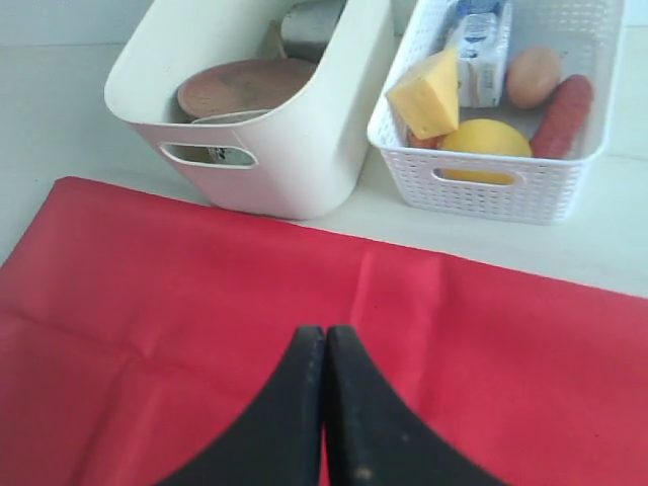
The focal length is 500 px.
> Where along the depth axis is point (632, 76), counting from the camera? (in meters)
0.410 meters
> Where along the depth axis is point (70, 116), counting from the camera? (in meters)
0.644 meters
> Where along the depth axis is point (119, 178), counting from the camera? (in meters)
0.548 meters
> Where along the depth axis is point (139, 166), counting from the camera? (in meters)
0.550 meters
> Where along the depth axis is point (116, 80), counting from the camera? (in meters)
0.384 meters
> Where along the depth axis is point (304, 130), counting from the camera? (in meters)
0.336 meters
